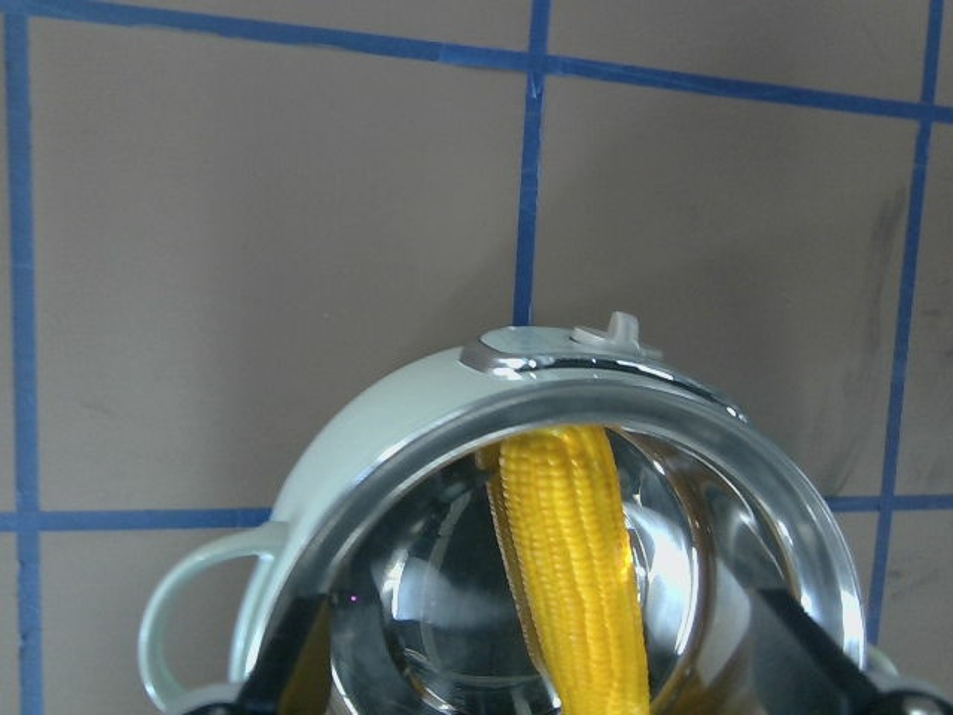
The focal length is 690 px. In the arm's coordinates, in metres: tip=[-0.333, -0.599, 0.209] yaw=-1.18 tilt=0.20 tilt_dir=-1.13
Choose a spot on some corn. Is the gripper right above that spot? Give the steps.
Corn: pixel (554, 490)
Spot straight below the gripper: (426, 431)
Gap right in the picture ≈ 0.043 m
Gap up in the picture ≈ -0.009 m
Picture right, in the arm's axes = (cos(yaw), sin(yaw)) = (cos(-1.18), sin(-1.18)) = (0.381, -0.925)
Picture up, in the arm's axes = (-sin(yaw), cos(yaw)) = (0.925, 0.381)
Move = gap right × picture right + gap up × picture up = 0.043 × (0.381, -0.925) + (-0.009) × (0.925, 0.381) = (0.008, -0.043) m
Target = tip + move = (-0.333, -0.599) + (0.008, -0.043) = (-0.325, -0.642) m
Distance to move = √(0.008² + (-0.043)²) = 0.044 m
Lined up (within 0.02 m)? 0.044 ≥ 0.02, so no
